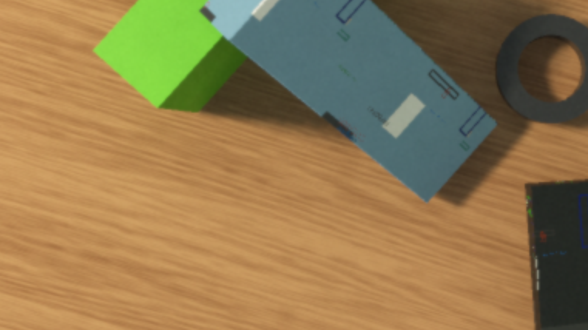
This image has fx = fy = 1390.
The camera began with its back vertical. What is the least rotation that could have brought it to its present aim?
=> About 84 degrees.
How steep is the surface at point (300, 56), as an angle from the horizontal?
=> About 47 degrees.
